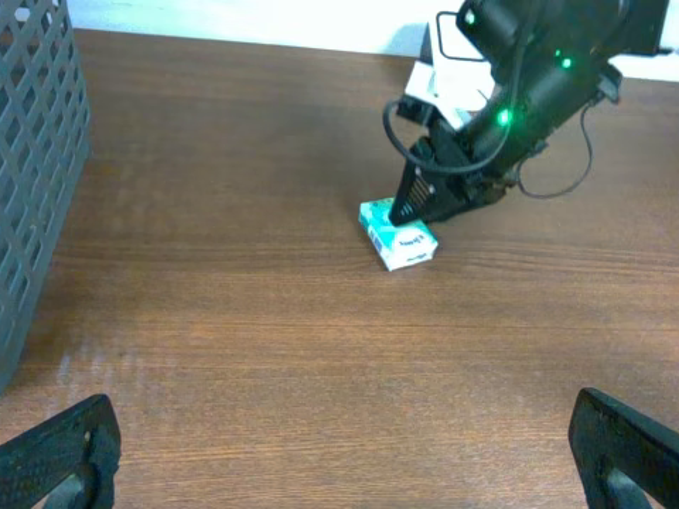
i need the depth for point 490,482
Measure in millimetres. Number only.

351

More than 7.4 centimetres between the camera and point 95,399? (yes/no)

Yes.

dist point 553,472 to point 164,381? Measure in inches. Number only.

12.6

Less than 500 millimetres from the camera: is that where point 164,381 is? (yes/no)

Yes.

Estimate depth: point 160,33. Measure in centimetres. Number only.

67.8

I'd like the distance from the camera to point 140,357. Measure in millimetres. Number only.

378

